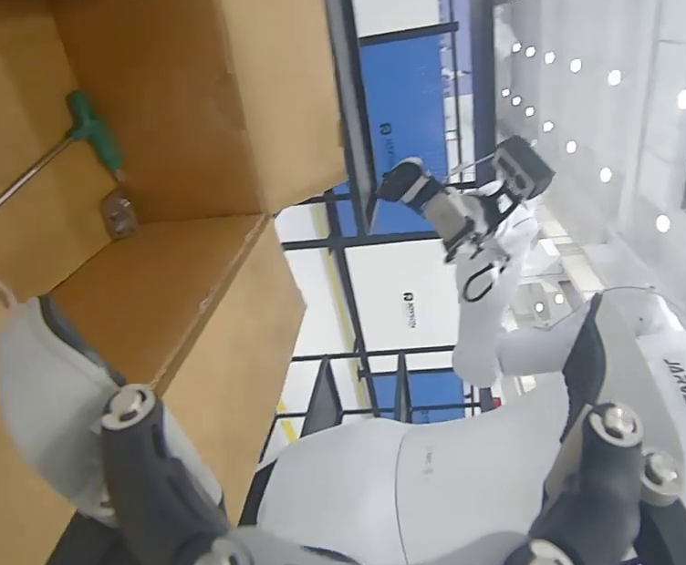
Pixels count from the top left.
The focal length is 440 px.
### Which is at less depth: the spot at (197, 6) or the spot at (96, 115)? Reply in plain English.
Of the spot at (96, 115) and the spot at (197, 6), the one nearer the lens is the spot at (197, 6).

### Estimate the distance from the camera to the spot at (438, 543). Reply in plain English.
From the look of it, the spot at (438, 543) is 17.9 inches from the camera.

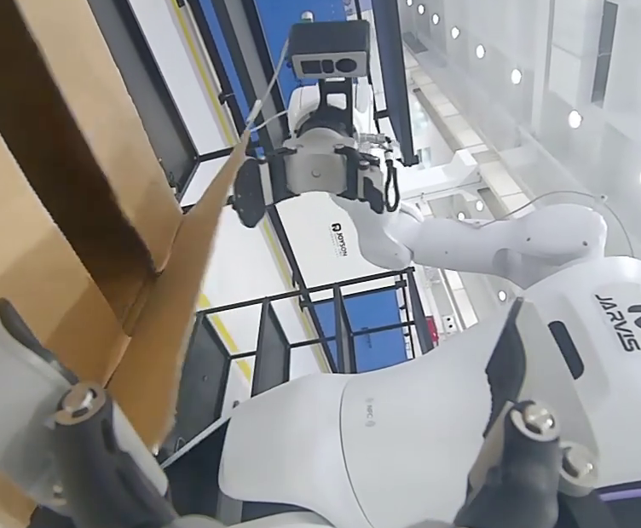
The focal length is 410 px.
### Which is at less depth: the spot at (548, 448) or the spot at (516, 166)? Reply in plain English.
Of the spot at (516, 166) and the spot at (548, 448), the one nearer the lens is the spot at (548, 448).

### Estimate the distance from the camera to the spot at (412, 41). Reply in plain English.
From the look of it, the spot at (412, 41) is 253.7 inches from the camera.

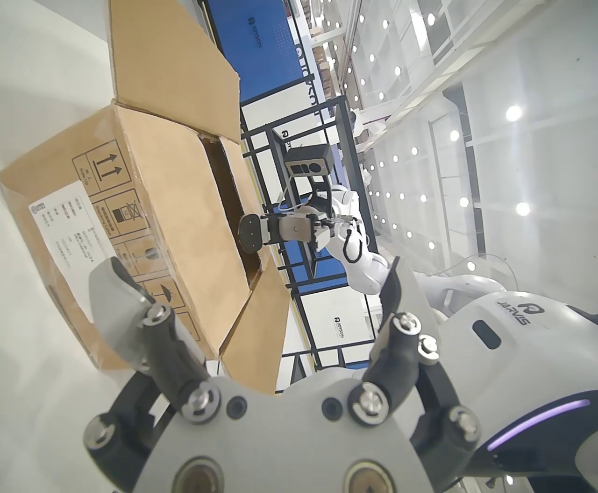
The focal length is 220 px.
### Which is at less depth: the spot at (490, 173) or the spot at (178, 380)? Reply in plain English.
Of the spot at (178, 380) and the spot at (490, 173), the one nearer the lens is the spot at (178, 380).

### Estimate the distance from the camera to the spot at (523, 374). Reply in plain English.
From the look of it, the spot at (523, 374) is 10.8 inches from the camera.

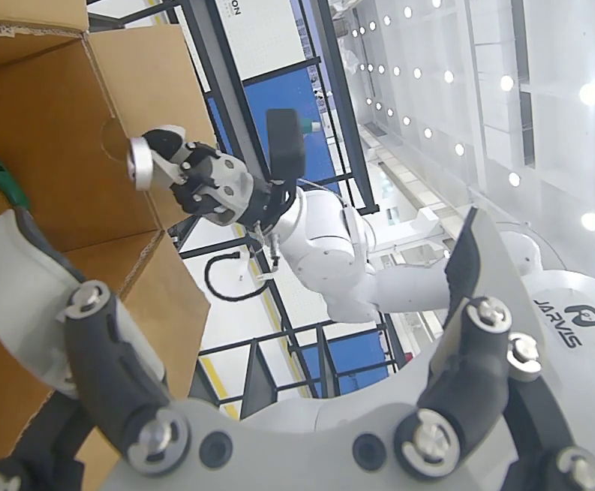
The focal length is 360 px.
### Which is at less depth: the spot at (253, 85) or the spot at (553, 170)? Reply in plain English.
Of the spot at (553, 170) and the spot at (253, 85), the one nearer the lens is the spot at (253, 85).

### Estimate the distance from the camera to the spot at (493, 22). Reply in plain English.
From the look of it, the spot at (493, 22) is 177.2 inches from the camera.

